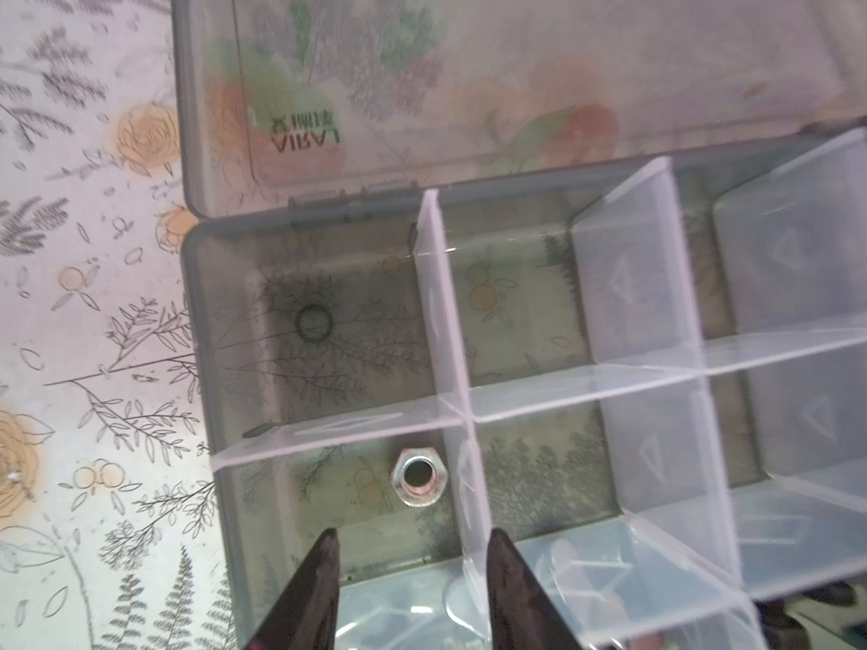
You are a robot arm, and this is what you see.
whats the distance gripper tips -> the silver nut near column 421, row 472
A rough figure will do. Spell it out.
Six centimetres.
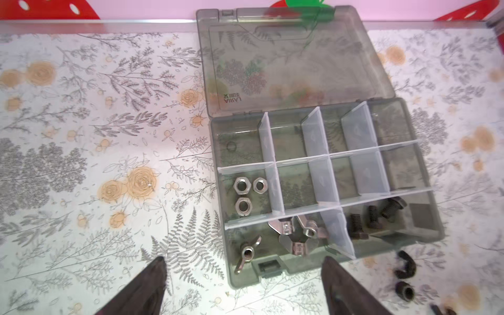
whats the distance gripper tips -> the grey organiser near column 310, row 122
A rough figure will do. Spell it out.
Twenty-two centimetres.
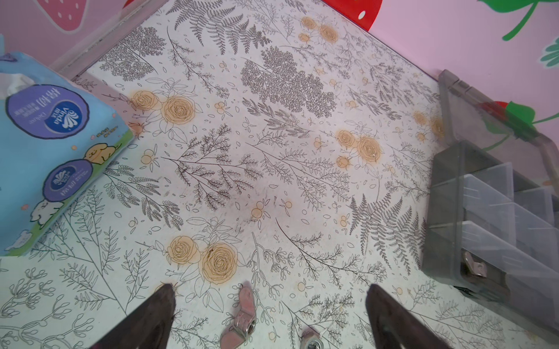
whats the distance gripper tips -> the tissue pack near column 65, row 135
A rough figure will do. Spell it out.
Twenty centimetres.
